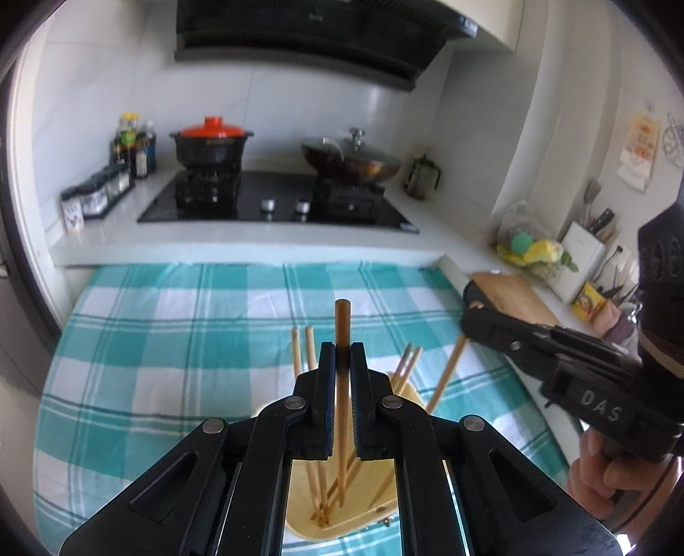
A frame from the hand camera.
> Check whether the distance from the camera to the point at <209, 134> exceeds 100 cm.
no
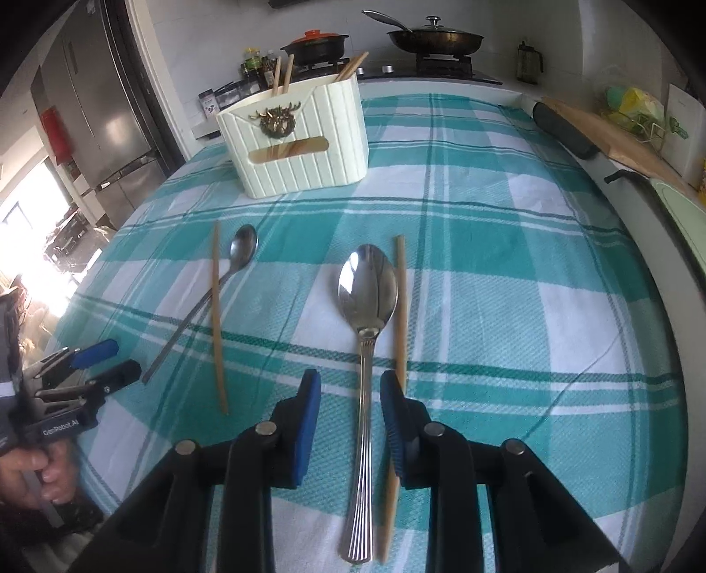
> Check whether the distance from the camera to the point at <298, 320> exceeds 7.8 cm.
yes
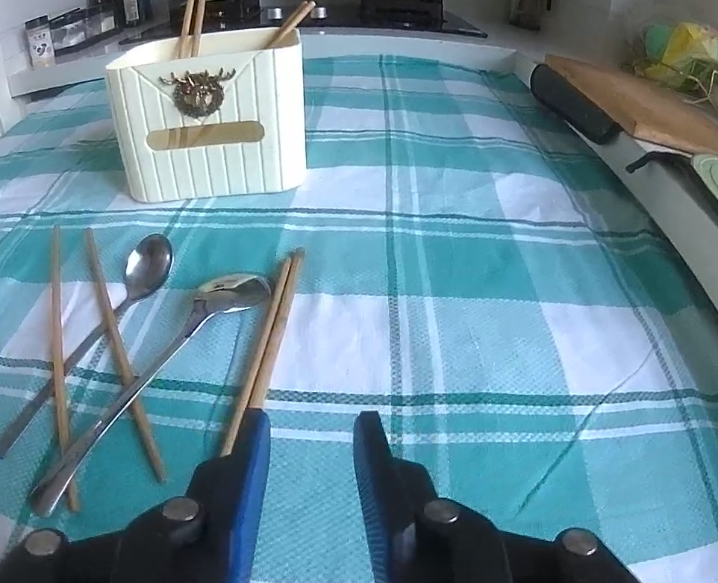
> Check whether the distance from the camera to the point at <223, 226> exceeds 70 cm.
no
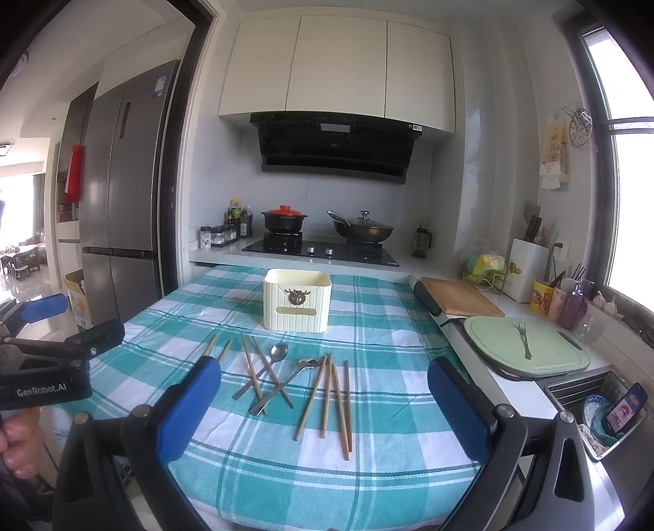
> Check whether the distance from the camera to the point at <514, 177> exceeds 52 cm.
yes
